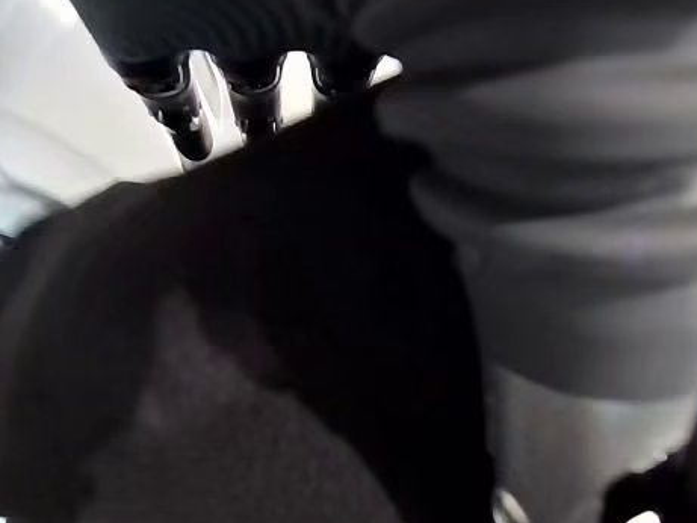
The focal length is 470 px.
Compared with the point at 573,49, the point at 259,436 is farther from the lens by 5cm.
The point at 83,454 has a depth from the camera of 11cm.
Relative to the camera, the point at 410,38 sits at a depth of 6cm.
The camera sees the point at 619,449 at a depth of 7cm.
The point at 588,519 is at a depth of 8cm.
